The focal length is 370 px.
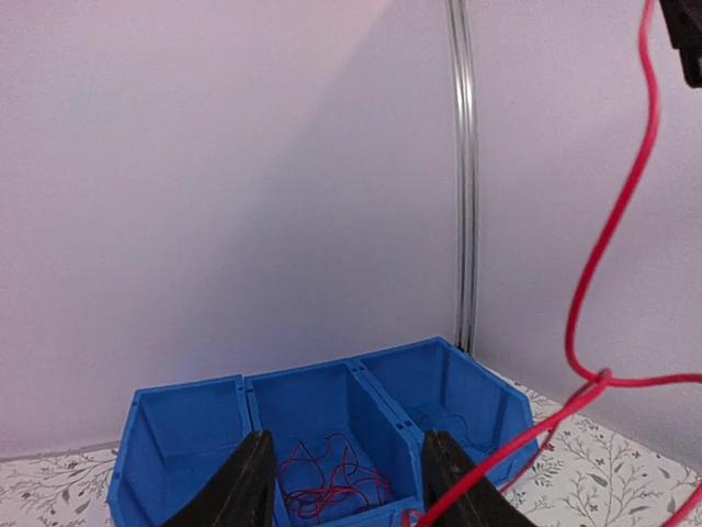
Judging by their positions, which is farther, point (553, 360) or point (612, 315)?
point (553, 360)

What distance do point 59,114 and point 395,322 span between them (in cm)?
65.9

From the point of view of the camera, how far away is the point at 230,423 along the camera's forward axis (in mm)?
462

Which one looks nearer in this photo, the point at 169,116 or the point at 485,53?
the point at 169,116

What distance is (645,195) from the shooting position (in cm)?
40.5

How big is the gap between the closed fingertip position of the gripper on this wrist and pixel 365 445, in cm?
41.5

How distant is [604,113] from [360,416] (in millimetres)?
561

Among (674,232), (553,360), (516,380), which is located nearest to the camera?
(674,232)

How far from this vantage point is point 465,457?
0.247ft

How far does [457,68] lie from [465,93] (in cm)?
5.5

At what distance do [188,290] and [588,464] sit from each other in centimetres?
61.3

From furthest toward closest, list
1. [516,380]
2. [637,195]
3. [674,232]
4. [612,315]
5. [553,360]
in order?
1. [516,380]
2. [553,360]
3. [612,315]
4. [637,195]
5. [674,232]

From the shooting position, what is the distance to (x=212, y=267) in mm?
521

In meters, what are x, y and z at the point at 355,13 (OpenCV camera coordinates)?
(0.014, -0.420, 0.550)

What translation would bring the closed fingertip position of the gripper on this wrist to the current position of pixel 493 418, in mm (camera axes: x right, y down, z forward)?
(189, 157, 339)

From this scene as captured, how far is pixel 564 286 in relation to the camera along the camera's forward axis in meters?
0.558

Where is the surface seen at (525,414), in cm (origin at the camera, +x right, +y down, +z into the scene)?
(20.8, 18.2, 37.7)

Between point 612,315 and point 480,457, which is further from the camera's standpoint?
point 612,315

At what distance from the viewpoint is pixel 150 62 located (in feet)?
1.388

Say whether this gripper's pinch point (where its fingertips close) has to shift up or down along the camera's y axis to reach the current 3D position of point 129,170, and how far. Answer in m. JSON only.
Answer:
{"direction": "up", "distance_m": 0.171}

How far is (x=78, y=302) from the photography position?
43.2cm

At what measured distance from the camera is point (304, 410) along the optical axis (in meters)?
0.498

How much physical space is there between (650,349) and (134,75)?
0.837 metres

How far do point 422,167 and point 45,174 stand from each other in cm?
61.8

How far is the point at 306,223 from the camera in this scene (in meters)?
0.580

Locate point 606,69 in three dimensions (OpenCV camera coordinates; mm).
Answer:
(383, -279, 414)

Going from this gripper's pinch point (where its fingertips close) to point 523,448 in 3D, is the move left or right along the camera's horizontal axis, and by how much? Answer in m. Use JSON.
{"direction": "right", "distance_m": 0.204}
